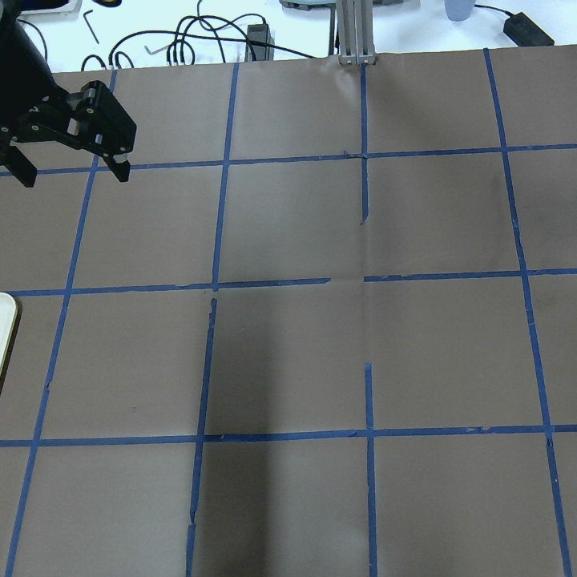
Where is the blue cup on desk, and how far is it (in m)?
(458, 10), 1.188 m
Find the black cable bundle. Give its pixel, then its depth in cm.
(191, 27), 123.2 cm
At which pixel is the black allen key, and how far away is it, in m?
(84, 16), 1.289 m
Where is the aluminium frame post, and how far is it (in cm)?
(356, 35), 100.3 cm
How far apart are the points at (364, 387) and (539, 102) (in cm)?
60.7
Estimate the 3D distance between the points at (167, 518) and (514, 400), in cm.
50.3
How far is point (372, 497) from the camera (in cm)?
74.9
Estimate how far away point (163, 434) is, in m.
0.799
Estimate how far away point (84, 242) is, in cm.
94.3
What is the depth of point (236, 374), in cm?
83.1
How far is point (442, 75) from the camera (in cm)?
104.6
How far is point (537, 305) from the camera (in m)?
0.853
